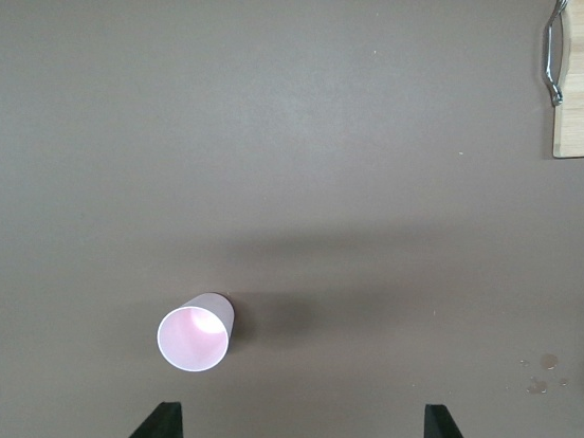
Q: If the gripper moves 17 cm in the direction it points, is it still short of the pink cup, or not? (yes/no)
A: yes
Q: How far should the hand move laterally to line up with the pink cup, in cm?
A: left by 15.8 cm
